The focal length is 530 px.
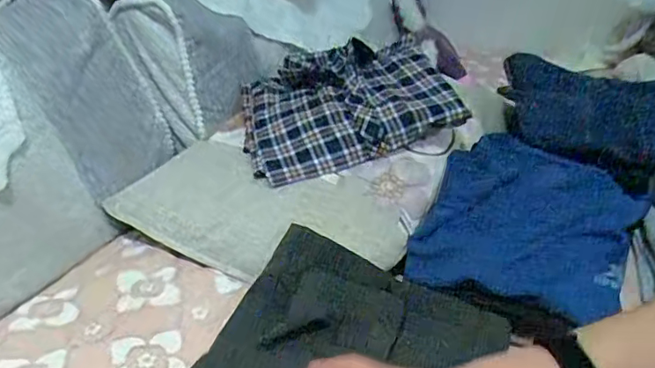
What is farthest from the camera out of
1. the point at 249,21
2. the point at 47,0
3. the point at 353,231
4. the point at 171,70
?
the point at 249,21

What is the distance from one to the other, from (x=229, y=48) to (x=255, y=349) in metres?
0.502

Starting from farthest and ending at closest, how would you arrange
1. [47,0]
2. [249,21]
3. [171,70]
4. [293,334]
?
[249,21]
[171,70]
[47,0]
[293,334]

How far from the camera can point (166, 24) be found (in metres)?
0.765

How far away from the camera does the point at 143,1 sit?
2.499ft

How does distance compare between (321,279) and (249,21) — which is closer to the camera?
(321,279)

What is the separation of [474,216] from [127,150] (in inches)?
18.72

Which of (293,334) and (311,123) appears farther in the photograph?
(311,123)

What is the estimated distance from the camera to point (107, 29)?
726mm

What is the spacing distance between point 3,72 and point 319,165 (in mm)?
388

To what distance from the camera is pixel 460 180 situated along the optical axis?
0.687 metres

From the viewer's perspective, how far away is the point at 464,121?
70.5cm

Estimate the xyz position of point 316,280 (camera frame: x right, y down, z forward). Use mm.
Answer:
(-11, 100, 557)

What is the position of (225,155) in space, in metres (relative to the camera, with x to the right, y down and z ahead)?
(-0.143, -0.040, 0.752)

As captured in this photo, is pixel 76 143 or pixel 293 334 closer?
pixel 293 334

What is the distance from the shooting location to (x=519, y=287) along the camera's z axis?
57.7cm

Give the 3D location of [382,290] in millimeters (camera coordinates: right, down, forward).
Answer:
(59, 114, 571)

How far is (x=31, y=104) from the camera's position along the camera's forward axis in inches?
25.12

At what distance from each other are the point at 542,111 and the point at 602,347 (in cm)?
47.8

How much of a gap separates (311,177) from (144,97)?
0.965ft

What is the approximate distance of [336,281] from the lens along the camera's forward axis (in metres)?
0.563

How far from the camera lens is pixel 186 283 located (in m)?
0.640

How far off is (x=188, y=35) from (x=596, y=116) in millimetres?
596
